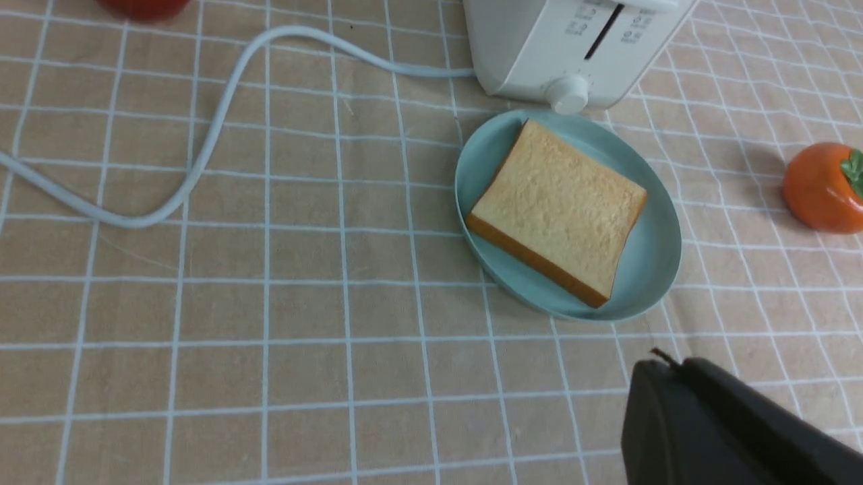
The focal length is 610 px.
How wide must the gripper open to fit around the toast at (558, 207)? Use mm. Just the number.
103
